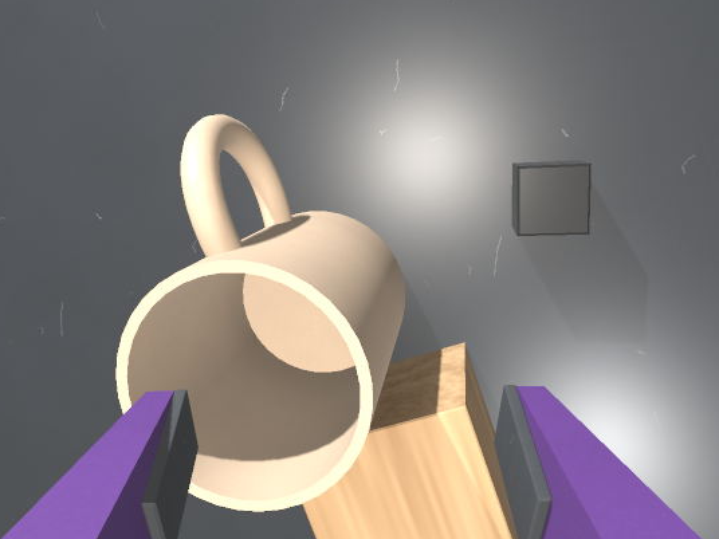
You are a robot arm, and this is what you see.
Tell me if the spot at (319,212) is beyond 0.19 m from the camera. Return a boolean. True
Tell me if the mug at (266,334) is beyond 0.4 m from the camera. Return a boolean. False
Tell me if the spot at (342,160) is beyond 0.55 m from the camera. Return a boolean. False
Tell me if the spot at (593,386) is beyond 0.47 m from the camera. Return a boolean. False
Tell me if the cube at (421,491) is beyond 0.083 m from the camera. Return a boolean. True
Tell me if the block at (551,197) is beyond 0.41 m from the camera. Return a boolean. False
